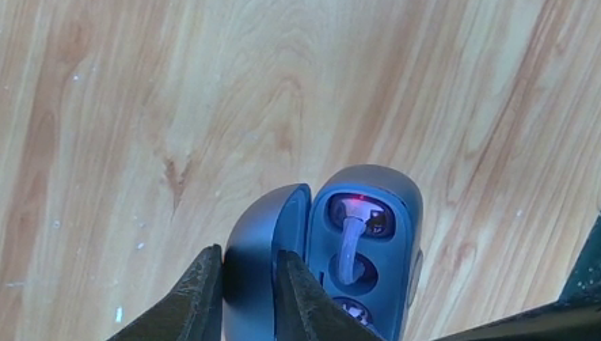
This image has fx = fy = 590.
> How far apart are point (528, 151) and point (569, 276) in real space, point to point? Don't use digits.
seven centimetres
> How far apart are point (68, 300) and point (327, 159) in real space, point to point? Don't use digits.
fourteen centimetres
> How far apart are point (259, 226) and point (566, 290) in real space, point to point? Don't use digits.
twenty-two centimetres
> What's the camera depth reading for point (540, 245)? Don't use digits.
thirty centimetres
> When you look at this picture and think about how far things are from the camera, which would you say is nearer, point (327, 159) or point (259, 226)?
point (259, 226)
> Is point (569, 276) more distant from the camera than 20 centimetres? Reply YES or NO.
YES
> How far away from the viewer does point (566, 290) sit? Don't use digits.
thirty-one centimetres
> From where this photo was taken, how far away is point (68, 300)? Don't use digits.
twenty-eight centimetres
